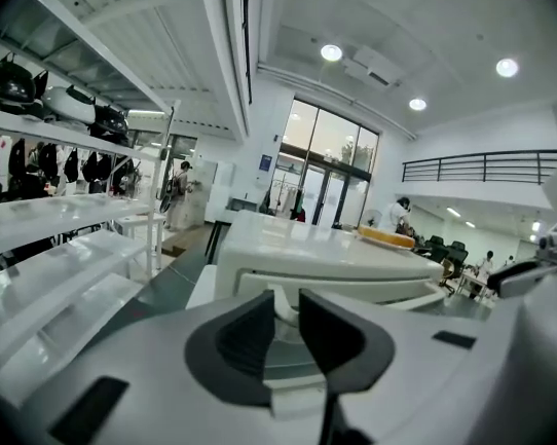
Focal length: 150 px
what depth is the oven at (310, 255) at 15.8 cm
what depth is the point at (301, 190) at 448.8 cm
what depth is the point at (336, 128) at 454.6 cm
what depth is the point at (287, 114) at 407.0 cm
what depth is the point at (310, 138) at 450.4 cm
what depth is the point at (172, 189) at 303.0 cm
